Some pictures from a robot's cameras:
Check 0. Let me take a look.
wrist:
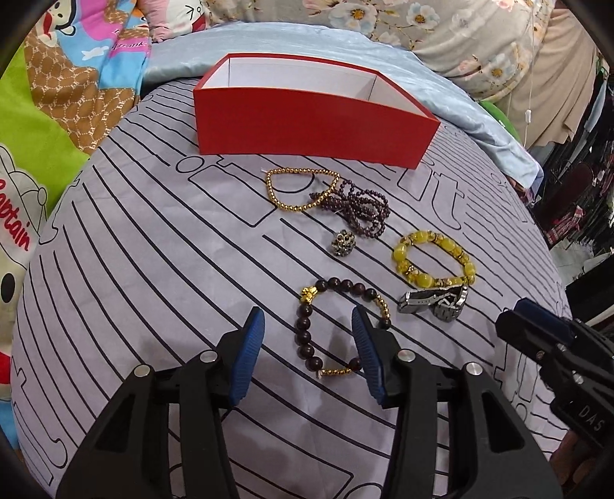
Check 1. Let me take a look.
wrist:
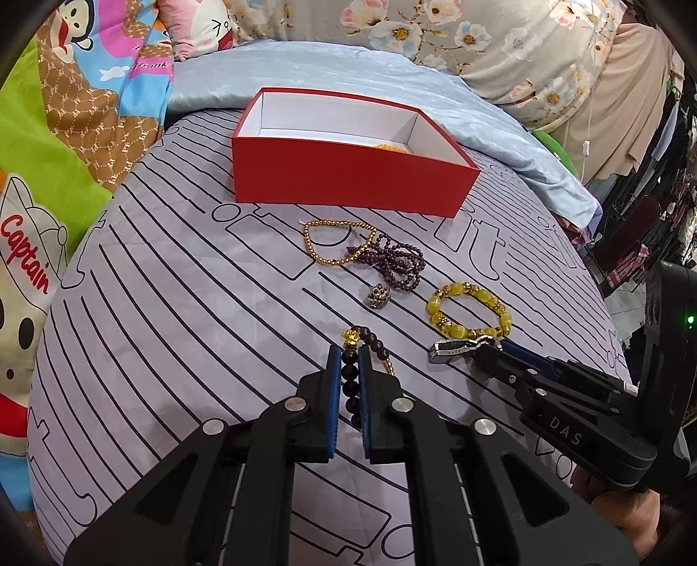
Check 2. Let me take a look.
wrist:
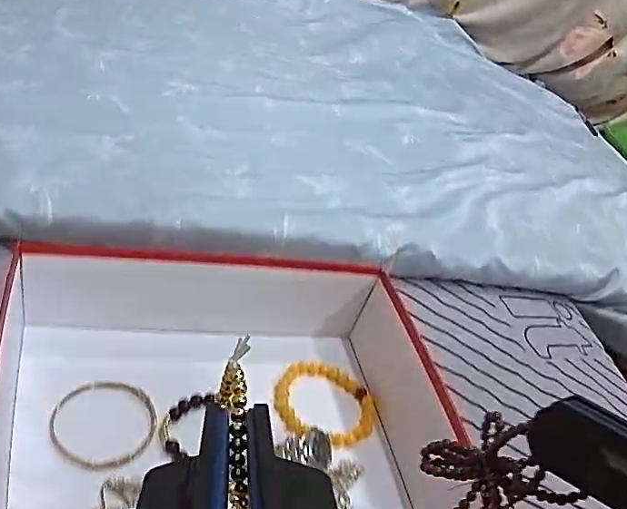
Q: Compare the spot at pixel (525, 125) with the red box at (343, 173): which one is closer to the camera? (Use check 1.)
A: The red box at (343, 173).
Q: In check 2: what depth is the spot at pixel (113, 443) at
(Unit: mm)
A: Roughly 272 mm.
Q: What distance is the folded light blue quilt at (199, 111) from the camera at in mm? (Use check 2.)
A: Roughly 521 mm.
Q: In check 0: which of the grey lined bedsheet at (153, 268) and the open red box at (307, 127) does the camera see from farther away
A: The open red box.
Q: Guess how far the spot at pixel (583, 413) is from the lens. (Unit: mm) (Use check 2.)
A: Roughly 133 mm.
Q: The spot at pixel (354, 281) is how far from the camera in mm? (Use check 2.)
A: Roughly 363 mm.
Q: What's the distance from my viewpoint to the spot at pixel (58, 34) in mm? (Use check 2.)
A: Roughly 575 mm.
